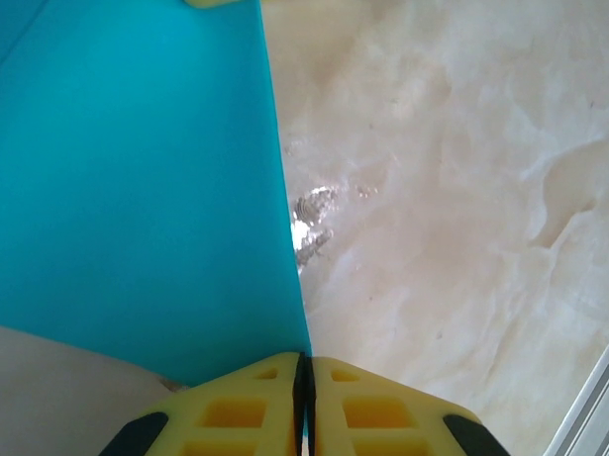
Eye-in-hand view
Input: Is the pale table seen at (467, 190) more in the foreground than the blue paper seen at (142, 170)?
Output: No
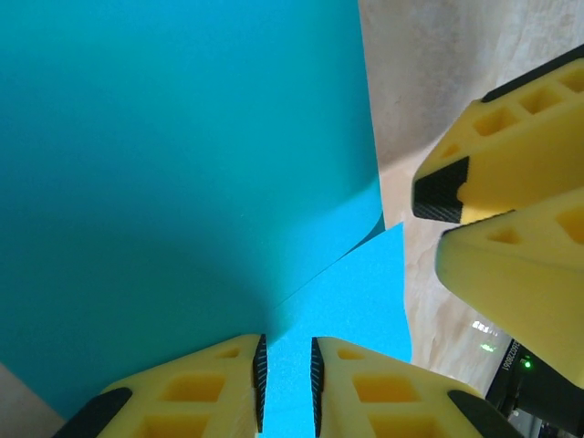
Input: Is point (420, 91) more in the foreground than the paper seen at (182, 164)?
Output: No
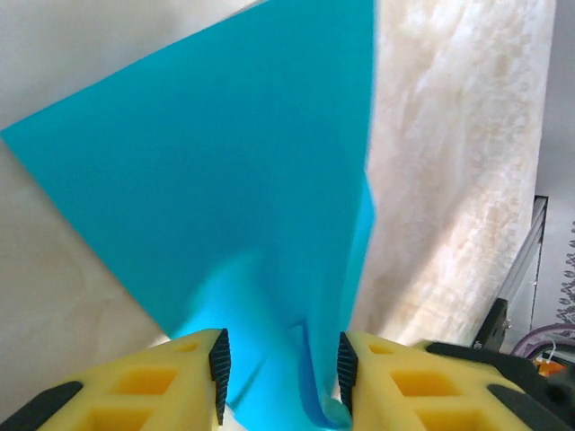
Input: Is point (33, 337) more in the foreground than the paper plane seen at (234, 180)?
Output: Yes
